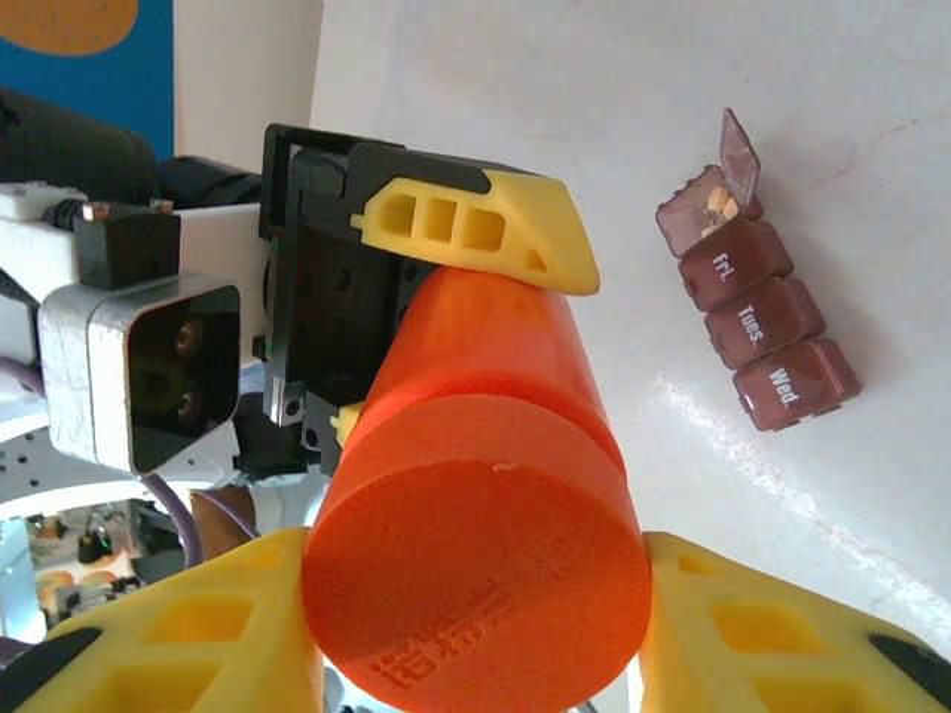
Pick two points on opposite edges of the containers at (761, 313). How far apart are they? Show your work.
Real size: about 11.3 cm
Edges: (700, 174), (806, 415)
Size in pixels = sqrt((806 - 700)^2 + (415 - 174)^2) = 263 px
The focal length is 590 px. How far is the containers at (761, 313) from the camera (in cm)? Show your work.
Distance = focal length * real size / size in pixels = 590 * 11.3 / 263 = 25.3 cm
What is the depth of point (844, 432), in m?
0.240
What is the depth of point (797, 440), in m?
0.257
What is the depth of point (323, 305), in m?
0.187
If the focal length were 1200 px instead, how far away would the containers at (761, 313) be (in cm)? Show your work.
Distance = focal length * real size / size in pixels = 1200 * 11.3 / 263 = 51.6 cm
